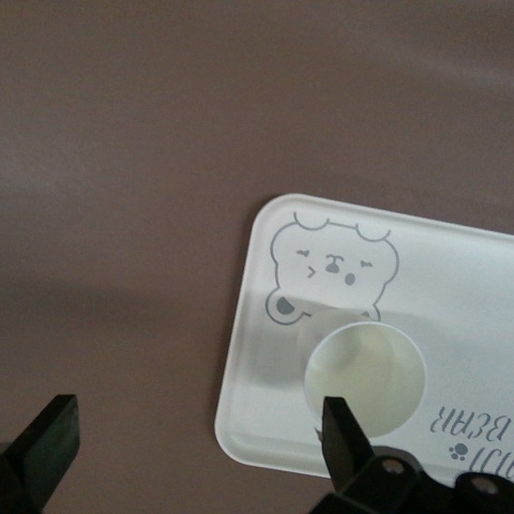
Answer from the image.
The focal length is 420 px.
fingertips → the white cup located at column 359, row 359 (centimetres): 20.3
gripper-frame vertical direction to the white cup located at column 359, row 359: down
